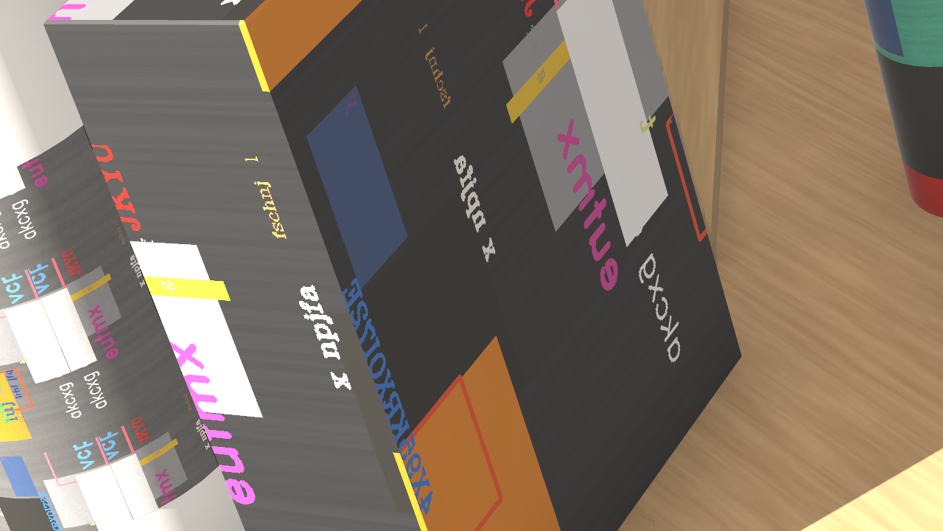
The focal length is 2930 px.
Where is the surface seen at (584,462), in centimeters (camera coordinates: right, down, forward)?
(3.1, 5.5, 81.1)

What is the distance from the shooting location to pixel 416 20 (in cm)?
73.2

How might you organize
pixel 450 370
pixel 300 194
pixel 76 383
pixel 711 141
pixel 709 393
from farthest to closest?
pixel 711 141
pixel 709 393
pixel 76 383
pixel 450 370
pixel 300 194

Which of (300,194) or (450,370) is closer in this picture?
(300,194)

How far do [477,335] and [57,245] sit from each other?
118 millimetres

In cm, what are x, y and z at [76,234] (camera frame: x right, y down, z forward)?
(-10.7, -0.8, 79.0)

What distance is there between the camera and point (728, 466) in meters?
0.841

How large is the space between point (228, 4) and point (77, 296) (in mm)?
140

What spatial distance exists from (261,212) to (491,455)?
105 mm

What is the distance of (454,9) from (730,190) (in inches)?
9.75

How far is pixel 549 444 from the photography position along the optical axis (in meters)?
0.795

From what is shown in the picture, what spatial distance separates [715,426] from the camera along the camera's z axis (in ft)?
2.821

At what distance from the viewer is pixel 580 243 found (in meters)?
0.804

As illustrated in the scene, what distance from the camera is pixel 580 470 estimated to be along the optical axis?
81.0cm

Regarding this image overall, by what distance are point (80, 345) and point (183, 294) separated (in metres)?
0.071

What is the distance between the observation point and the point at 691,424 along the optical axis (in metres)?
0.862

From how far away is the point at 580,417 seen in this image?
808 millimetres

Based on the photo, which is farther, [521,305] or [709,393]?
[709,393]

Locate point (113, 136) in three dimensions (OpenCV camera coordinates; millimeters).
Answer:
(-88, -32, 720)

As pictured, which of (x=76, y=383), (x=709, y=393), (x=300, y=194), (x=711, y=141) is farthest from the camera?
(x=711, y=141)

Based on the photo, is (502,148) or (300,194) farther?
(502,148)

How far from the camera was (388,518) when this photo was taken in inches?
29.63

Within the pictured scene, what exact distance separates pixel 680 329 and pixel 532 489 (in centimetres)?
8.8
